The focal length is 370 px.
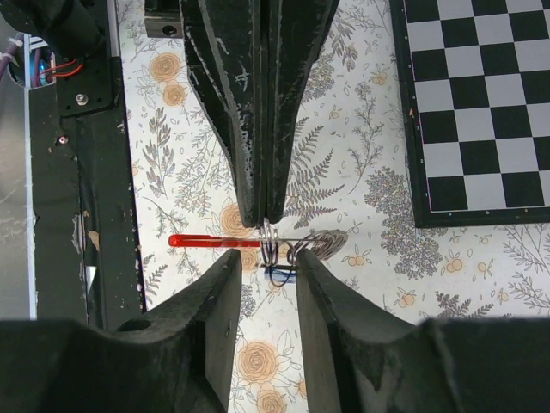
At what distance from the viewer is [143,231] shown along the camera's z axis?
1.348 feet

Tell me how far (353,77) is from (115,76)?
28.9 cm

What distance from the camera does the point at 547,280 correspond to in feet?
1.184

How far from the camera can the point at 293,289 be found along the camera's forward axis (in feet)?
1.253

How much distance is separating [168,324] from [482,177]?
0.376 m

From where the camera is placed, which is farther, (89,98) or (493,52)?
(89,98)

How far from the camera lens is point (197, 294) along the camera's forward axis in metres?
0.095

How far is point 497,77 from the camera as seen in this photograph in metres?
0.390

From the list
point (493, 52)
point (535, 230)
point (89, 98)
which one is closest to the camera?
point (535, 230)

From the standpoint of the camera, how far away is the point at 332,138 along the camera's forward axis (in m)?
0.414

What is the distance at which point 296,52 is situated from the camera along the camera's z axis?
0.380 feet

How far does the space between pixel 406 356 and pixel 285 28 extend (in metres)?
0.103

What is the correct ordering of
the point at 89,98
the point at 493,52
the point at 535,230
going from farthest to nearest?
the point at 89,98 → the point at 493,52 → the point at 535,230

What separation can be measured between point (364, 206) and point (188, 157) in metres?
0.204

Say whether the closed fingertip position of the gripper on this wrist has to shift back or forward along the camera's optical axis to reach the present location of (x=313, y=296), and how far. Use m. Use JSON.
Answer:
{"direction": "back", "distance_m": 0.055}

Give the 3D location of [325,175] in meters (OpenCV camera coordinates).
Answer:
(0.054, -0.033, 0.406)

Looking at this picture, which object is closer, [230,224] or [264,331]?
[264,331]

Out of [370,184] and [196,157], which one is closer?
[370,184]

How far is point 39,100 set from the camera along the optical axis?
459mm

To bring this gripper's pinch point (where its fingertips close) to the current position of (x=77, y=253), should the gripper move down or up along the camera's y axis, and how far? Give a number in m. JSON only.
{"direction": "down", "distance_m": 0.032}

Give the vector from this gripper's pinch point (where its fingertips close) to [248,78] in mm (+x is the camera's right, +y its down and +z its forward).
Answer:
(-5, -60, -33)

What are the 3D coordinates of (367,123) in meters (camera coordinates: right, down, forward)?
(0.102, -0.092, 0.414)

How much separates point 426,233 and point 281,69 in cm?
31.4

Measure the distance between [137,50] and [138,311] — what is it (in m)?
0.317

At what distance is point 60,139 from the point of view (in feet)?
1.439

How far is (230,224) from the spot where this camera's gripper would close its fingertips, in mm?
258

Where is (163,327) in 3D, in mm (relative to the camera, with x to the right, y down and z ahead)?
(-22, 24, 72)
